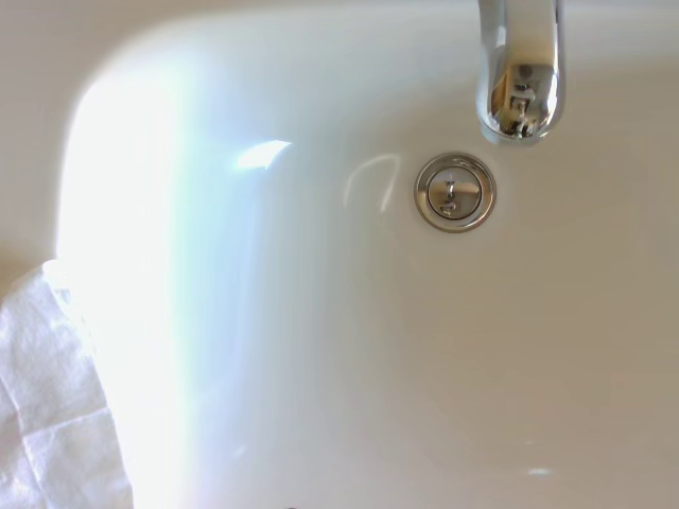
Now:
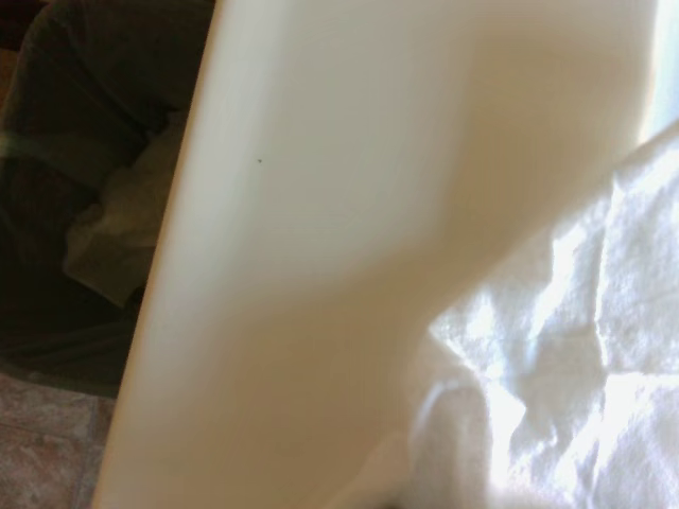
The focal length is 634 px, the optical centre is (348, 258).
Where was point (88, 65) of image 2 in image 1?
out of view
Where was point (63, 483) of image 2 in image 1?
out of view
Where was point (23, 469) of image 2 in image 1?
out of view
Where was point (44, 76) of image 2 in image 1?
out of view
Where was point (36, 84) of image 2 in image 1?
out of view
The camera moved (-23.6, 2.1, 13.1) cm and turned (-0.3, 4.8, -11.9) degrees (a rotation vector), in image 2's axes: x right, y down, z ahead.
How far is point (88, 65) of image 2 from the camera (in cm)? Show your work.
Match in image 1: out of view, so can't triangulate
Depth by eye: about 66.8 cm
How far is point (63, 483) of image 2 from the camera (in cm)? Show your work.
Match in image 1: out of view, so can't triangulate
Depth by eye: about 94.7 cm
